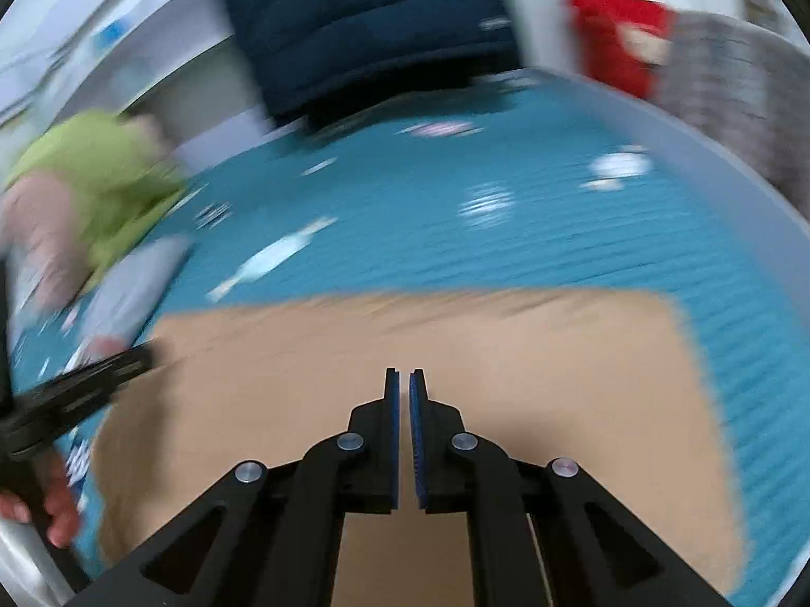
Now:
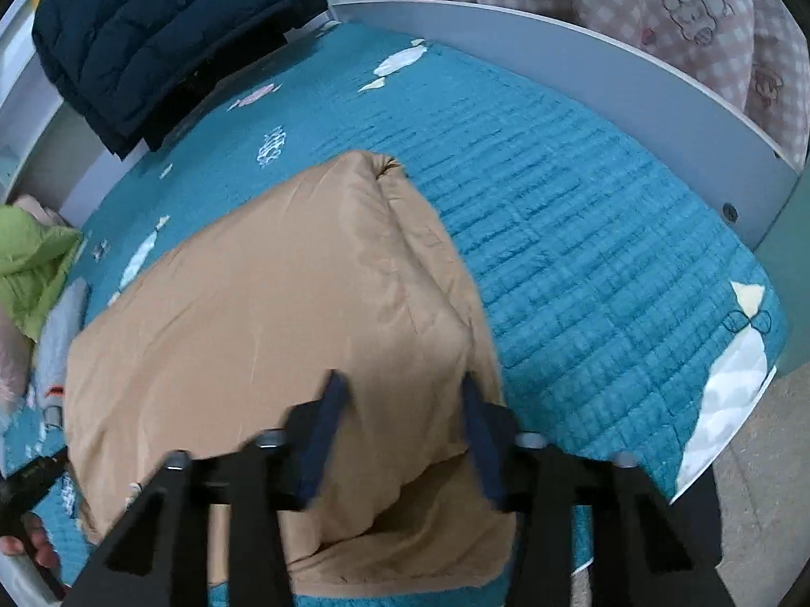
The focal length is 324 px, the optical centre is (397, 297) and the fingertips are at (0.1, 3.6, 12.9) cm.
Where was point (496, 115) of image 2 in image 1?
[743, 281]
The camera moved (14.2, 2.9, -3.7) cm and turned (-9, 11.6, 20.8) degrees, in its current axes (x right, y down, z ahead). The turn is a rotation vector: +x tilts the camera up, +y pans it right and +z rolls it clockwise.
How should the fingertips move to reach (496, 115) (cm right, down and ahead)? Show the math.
In image 1: (743, 281)
Lens distortion: too large to triangulate
Estimated depth ≈ 25.3 cm
Right of the camera ≈ 9.1 cm
Down from the camera ≈ -16.7 cm
Offset = (right, down, depth) - fingertips = (9.1, -16.7, 25.3) - (0.1, 3.6, 12.9) = (9.0, -20.3, 12.4) cm
Would the fingertips close on that exact spot? no
